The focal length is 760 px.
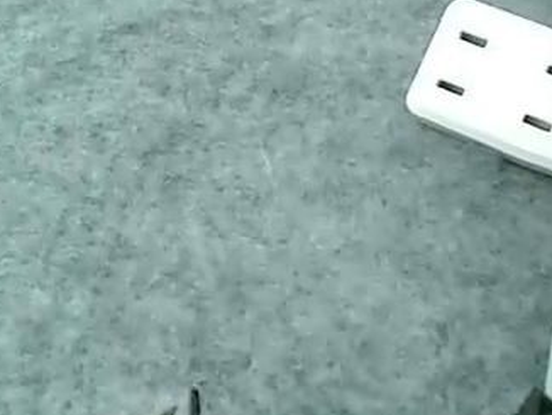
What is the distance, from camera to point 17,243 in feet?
0.632

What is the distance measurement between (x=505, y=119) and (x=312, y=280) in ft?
0.192

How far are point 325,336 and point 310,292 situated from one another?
0.012 metres

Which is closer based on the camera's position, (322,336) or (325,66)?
(322,336)

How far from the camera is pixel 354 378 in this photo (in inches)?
6.74

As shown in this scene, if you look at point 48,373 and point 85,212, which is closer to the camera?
point 48,373

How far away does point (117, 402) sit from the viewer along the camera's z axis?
0.562 feet

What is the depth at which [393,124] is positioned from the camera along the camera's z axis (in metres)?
0.205

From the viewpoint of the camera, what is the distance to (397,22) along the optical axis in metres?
0.223

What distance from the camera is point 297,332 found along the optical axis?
17.7cm

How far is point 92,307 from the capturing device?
183mm

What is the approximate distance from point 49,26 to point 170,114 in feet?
0.163

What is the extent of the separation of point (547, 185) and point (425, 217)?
0.032 metres

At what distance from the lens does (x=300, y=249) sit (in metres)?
0.188

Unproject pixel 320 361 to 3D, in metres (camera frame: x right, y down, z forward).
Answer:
(0.010, 0.035, 0.173)

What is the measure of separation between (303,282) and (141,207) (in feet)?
0.152

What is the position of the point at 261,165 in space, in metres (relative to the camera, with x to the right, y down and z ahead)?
(-0.004, -0.011, 0.200)

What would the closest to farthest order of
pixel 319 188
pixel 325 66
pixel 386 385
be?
pixel 386 385 → pixel 319 188 → pixel 325 66

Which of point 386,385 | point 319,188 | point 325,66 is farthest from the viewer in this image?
point 325,66

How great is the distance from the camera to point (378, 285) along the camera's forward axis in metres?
0.182

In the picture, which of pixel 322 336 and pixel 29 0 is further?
pixel 29 0

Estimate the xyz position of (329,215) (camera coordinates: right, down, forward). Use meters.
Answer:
(0.013, 0.002, 0.192)
